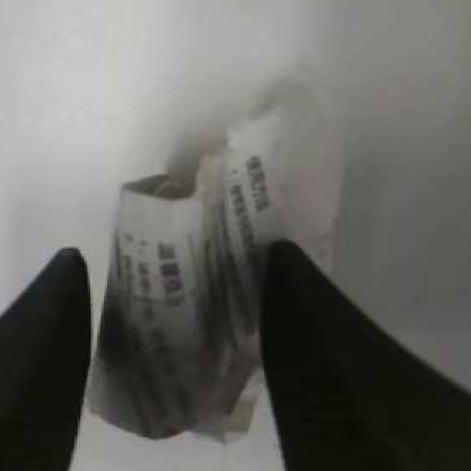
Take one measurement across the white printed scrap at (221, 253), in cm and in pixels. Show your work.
Actual span ~ 5.8 cm
Edge pixels: (196, 429), (241, 124)
Span in pixels = sqrt((241 - 196)**2 + (429 - 124)**2) = 308 px
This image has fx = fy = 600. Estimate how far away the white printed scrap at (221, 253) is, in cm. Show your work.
Depth = focal length * actual span / span in pixels = 600 * 5.8 / 308 = 11.3 cm
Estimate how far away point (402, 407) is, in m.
0.069
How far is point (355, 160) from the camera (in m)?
0.134
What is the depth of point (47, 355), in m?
0.086
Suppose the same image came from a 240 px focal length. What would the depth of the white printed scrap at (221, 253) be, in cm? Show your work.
Depth = focal length * actual span / span in pixels = 240 * 5.8 / 308 = 4.5 cm
